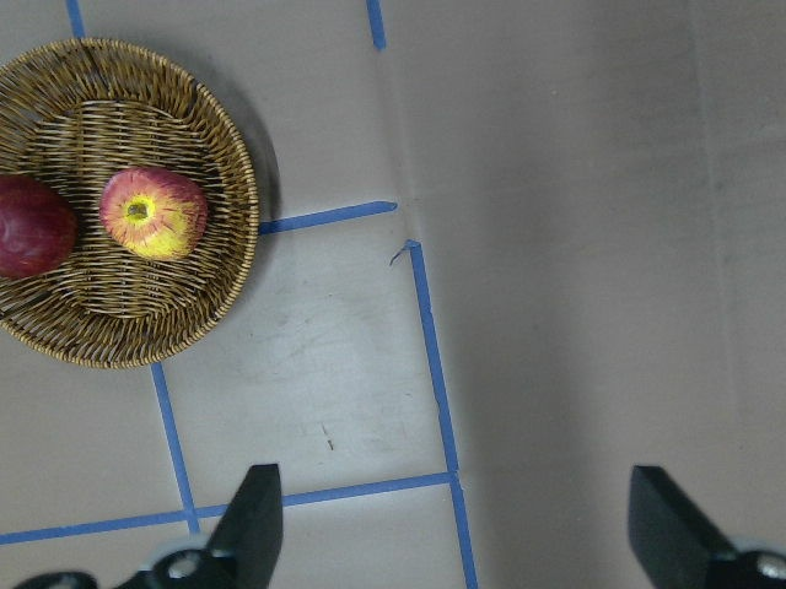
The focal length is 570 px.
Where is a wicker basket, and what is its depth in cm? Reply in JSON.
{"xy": [91, 107], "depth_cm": 44.7}
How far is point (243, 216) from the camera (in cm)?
43.7
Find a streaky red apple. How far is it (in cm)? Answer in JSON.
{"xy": [37, 217], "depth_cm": 40.9}
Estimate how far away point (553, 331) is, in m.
0.465
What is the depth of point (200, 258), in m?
0.462
